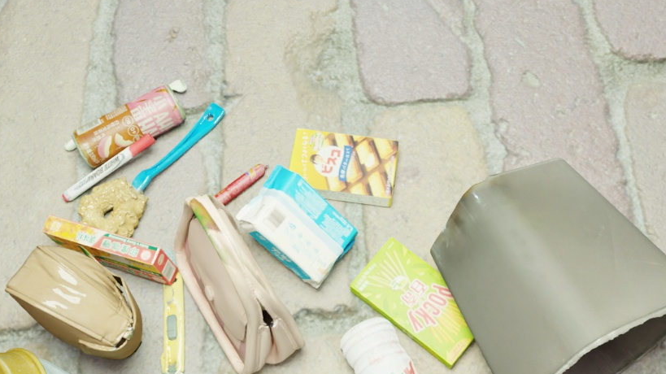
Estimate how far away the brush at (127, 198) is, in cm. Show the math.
Edge pixels: (80, 217), (225, 112)
Real size across the view ~ 24.0 cm
Apparent size = sqrt((225 - 80)**2 + (217 - 112)**2) = 179 px
Focal length ~ 750 px
Depth = focal length * real size / apparent size = 750 * 24.0 / 179 = 100.6 cm
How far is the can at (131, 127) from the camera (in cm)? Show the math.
Edge pixels: (67, 149), (186, 88)
Real size across the view ~ 18.1 cm
Apparent size = sqrt((186 - 67)**2 + (149 - 88)**2) = 134 px
Depth = focal length * real size / apparent size = 750 * 18.1 / 134 = 101.3 cm
